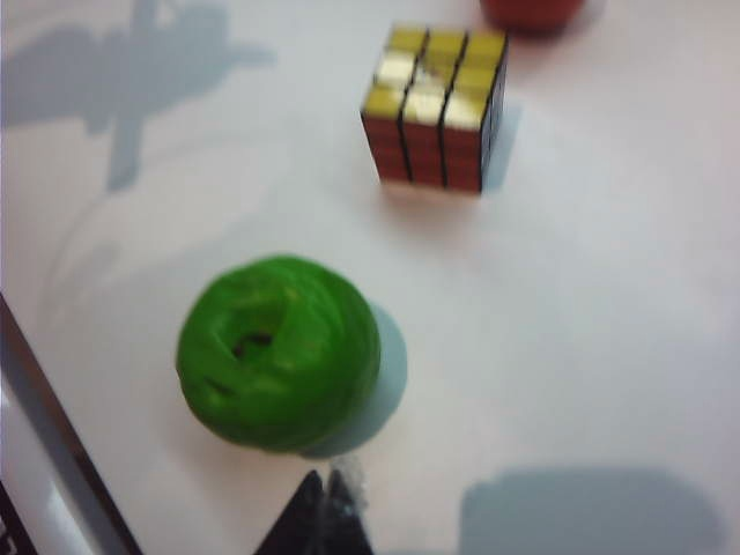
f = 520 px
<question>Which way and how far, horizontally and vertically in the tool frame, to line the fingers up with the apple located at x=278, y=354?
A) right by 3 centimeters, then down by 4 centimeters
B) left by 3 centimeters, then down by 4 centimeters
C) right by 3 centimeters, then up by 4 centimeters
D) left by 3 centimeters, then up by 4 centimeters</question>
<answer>B</answer>
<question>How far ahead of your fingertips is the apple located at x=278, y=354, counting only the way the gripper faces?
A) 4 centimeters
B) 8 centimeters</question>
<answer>B</answer>
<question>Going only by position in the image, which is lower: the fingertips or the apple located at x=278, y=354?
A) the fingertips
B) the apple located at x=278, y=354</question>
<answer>A</answer>
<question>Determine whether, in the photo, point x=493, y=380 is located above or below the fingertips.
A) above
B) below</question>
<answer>A</answer>
